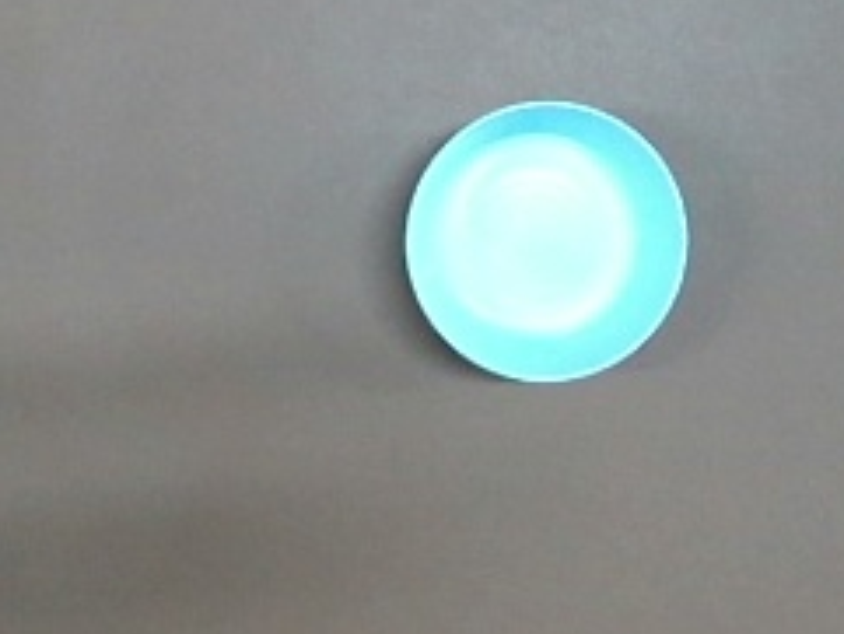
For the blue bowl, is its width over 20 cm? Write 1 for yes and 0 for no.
0

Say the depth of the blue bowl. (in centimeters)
approx. 61.7 cm

